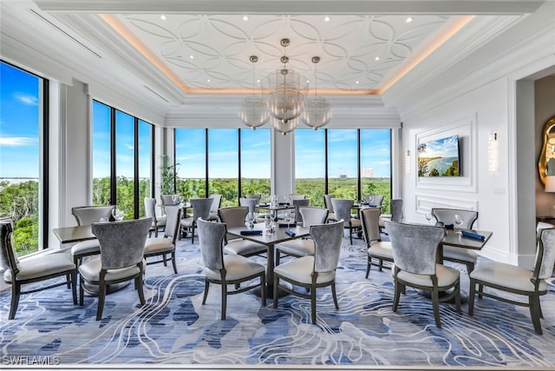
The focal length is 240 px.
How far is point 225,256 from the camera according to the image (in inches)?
117

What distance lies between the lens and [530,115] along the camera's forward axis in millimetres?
3945

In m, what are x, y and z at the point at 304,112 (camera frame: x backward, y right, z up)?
(-4.91, 0.55, 1.48)

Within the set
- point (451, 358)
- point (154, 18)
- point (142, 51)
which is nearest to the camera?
point (451, 358)

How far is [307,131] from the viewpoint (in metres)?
8.03

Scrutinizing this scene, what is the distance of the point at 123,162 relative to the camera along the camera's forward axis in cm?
624

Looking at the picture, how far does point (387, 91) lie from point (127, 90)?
6375 millimetres

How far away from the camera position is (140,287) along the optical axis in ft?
9.11

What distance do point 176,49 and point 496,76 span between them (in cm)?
571

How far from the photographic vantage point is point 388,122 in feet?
25.4

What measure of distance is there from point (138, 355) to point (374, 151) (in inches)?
312

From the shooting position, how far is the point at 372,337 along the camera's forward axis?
7.44 feet

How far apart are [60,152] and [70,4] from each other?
7.73ft

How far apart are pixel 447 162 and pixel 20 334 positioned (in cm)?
736

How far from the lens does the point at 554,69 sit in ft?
11.6

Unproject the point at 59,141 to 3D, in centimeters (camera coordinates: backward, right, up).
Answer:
(-407, -366, 74)

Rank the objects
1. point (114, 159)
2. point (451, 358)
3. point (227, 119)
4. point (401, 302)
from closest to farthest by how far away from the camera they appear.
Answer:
point (451, 358)
point (401, 302)
point (114, 159)
point (227, 119)

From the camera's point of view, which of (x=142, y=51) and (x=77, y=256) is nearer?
(x=77, y=256)

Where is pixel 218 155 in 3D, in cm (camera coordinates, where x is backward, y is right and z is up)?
(-809, -196, 101)

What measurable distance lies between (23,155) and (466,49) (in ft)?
23.4

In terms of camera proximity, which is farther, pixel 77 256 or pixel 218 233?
pixel 77 256

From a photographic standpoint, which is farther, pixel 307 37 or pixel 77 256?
pixel 307 37

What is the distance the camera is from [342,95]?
21.7 ft
